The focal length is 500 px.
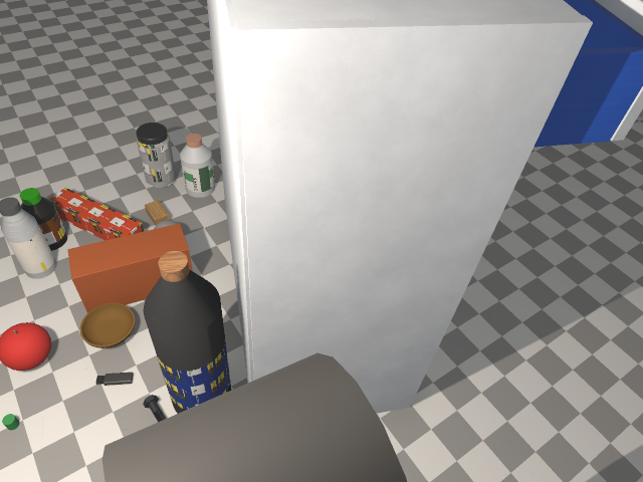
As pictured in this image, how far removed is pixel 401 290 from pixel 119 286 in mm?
507

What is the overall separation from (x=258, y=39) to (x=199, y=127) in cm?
96.8

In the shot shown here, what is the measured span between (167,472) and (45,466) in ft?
1.939

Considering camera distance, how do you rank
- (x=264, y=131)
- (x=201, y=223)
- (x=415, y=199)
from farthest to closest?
(x=201, y=223), (x=415, y=199), (x=264, y=131)

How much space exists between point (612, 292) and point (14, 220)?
1.059 meters

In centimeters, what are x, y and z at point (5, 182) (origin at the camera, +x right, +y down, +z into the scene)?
(-65.1, -12.1, 103.4)

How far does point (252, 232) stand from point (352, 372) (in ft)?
0.988

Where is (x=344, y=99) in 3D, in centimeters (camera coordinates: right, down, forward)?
(1.5, -9.5, 33.7)

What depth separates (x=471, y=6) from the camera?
337mm

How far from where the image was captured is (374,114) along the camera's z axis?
0.351 meters

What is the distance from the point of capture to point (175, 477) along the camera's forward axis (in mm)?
209

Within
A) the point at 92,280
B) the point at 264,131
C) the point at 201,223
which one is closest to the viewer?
the point at 264,131

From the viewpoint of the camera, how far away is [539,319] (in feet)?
2.952

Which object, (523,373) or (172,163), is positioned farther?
(172,163)

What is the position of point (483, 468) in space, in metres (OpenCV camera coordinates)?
(0.231, 0.325, 0.715)

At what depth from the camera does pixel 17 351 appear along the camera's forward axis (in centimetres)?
72.0

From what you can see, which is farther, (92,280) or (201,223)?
(201,223)

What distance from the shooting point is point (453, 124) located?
37.2 cm

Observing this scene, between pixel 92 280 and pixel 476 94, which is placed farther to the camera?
pixel 92 280

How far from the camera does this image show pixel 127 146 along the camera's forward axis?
1.143 metres

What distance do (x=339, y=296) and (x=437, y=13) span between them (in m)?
0.280

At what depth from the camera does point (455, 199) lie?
0.435m

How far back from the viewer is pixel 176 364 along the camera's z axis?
0.603 m
